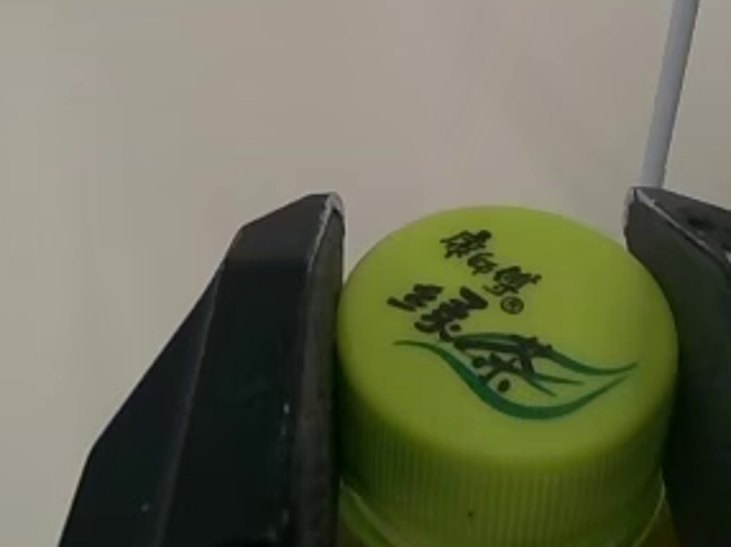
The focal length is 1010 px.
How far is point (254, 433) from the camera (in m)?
0.064
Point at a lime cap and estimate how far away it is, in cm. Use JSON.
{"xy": [504, 333], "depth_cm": 8.1}
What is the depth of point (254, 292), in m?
0.077
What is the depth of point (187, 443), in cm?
6.4
